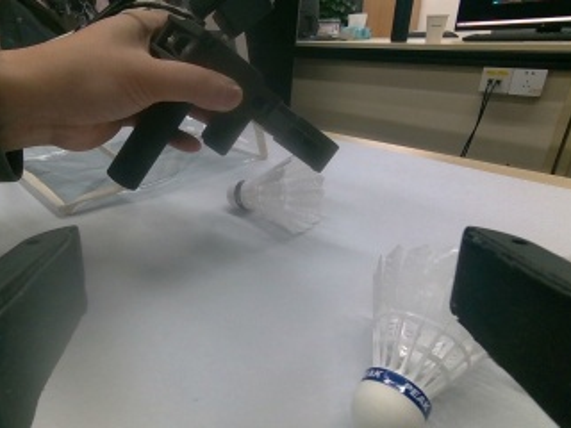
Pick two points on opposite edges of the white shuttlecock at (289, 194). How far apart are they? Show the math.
Real span ≈ 6.4 cm
Opposite edges: (252, 177), (320, 208)
Apparent span = sqrt((320 - 252)^2 + (208 - 177)^2) = 75 px
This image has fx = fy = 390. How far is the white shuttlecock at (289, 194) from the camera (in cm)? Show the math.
Depth = focal length * real span / apparent span = 390 * 6.4 / 75 = 33.3 cm
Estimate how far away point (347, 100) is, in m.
1.58
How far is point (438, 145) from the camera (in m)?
1.42
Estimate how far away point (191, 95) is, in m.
0.21
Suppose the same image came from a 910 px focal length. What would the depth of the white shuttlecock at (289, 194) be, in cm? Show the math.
Depth = focal length * real span / apparent span = 910 * 6.4 / 75 = 77.7 cm
